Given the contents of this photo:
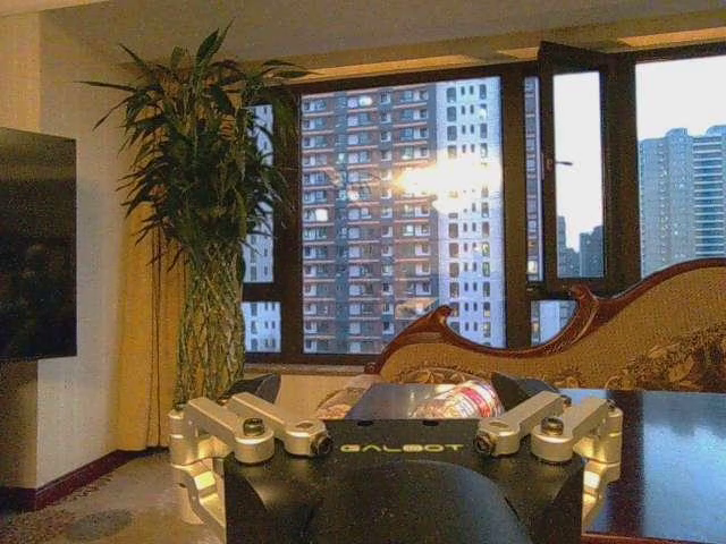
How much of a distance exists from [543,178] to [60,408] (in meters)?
2.395

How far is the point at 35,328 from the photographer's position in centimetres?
161.2

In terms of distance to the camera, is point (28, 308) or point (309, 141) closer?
point (28, 308)

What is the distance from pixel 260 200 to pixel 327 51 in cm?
76.8

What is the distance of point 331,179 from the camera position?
244.7 centimetres

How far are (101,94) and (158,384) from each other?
1.381 meters

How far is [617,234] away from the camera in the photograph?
2127 mm

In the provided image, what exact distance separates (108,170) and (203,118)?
59.3cm

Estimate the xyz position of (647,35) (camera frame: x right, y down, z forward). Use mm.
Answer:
(1334, -1134, 2093)

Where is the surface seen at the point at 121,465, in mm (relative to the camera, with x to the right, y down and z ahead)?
(-1159, 907, 2130)

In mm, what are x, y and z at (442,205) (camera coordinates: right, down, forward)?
(411, -369, 2334)

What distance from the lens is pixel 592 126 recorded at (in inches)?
85.38

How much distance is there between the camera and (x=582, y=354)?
1.559 meters

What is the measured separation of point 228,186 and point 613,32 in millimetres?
1906

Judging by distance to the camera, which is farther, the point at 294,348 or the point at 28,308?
the point at 294,348

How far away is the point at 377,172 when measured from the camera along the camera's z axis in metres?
2.403

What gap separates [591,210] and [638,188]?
23.0cm

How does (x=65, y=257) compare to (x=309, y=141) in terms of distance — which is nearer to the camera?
(x=65, y=257)

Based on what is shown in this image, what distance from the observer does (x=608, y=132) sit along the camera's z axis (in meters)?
2.152

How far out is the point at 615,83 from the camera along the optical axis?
7.071ft

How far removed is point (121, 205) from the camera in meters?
1.993
